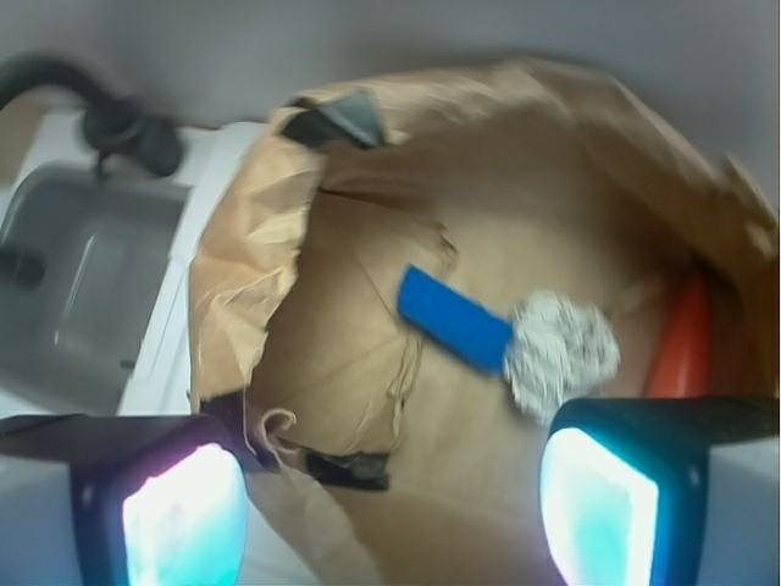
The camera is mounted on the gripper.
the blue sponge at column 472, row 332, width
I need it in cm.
2.8 cm
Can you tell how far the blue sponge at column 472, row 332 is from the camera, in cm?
21.9 cm
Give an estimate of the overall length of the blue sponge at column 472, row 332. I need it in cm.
6.6 cm
